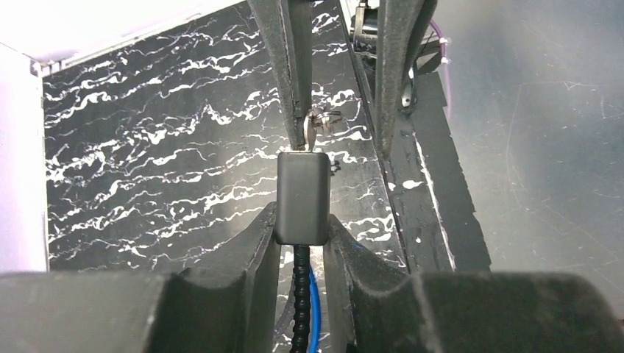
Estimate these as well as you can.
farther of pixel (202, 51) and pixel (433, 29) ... pixel (202, 51)
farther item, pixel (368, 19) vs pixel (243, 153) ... pixel (243, 153)
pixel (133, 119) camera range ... 668mm
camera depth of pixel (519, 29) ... 523mm
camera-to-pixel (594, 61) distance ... 489mm
